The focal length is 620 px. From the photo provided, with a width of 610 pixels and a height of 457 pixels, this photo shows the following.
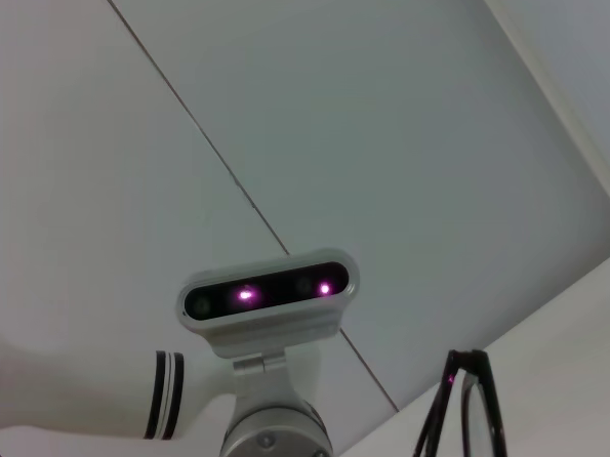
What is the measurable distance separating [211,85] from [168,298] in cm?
23.6

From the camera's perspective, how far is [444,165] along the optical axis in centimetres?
73.1

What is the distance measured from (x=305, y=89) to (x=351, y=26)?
8.9 centimetres

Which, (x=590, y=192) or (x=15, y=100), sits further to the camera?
(x=590, y=192)

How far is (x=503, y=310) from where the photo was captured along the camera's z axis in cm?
76.3

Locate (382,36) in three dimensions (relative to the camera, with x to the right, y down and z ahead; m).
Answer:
(0.088, -0.218, 0.706)

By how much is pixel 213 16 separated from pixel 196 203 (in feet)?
0.655

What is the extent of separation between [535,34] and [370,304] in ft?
1.201

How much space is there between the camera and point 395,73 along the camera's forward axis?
711mm

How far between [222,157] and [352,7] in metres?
0.222

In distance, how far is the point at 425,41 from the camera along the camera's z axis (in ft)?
2.348

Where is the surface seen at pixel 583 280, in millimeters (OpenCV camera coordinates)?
(350, 65, 778)

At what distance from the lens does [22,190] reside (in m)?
0.644

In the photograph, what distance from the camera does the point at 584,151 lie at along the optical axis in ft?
2.496

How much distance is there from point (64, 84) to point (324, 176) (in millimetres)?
287

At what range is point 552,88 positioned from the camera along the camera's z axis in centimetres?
74.2

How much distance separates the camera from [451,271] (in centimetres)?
74.3

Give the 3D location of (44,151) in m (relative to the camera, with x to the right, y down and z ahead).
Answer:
(-0.266, -0.079, 0.645)

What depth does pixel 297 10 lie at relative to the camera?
685mm
